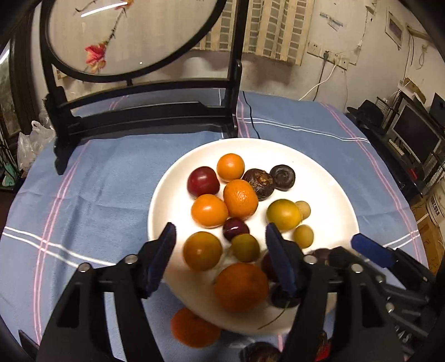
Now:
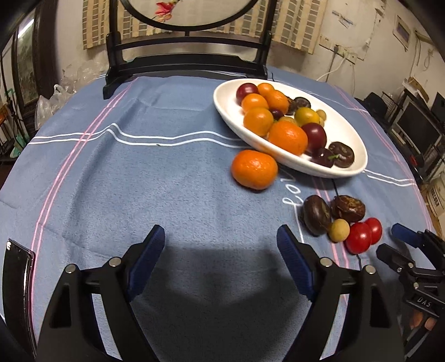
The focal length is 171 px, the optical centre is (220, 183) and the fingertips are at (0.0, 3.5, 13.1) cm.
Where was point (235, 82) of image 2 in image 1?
[187, 162]
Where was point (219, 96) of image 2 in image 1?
[161, 198]
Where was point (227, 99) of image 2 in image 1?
[175, 196]
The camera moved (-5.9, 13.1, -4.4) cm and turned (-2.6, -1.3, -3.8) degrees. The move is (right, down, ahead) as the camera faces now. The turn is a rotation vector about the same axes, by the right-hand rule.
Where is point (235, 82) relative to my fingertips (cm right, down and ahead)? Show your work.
Same point in image 1: (187, 162)
Lens distortion: too large to triangulate
Depth by eye: about 26.0 cm
Right of the camera: about 2.6 cm
Down from the camera: about -17.5 cm
Offset = (right, down, depth) - fingertips = (2.6, -17.5, 26.0) - (0.0, 3.5, 13.1) = (2.6, -21.0, 12.9) cm
Between the fingers? no
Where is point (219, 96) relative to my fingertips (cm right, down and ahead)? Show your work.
Same point in image 1: (161, 198)
Lens distortion: too large to triangulate
Depth by eye: about 21.8 cm
Right of the camera: about -0.2 cm
Down from the camera: about -12.1 cm
Offset = (right, down, depth) - fingertips = (-0.2, -12.1, 21.8) - (0.0, 3.5, 13.1) = (-0.2, -15.6, 8.7) cm
Between the fingers? no
